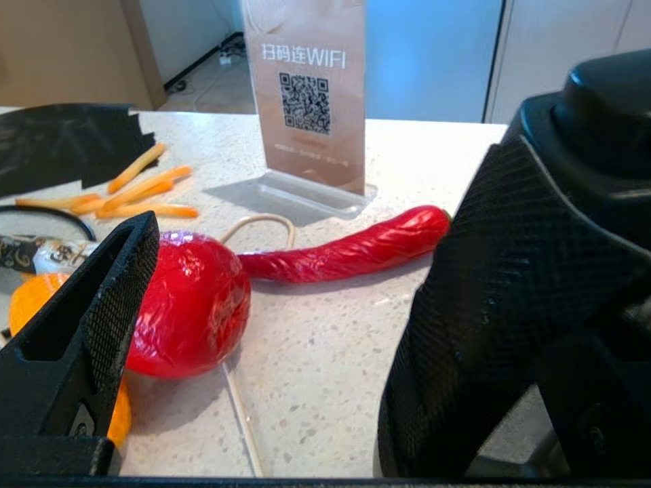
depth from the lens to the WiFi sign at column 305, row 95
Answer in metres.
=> 0.331
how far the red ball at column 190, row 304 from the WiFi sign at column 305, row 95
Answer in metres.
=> 0.198
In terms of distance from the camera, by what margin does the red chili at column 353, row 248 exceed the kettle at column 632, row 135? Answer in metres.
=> 0.228
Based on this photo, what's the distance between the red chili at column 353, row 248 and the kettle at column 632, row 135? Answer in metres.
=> 0.230
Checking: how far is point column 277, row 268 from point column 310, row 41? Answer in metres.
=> 0.159
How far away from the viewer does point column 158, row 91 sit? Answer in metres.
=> 2.711
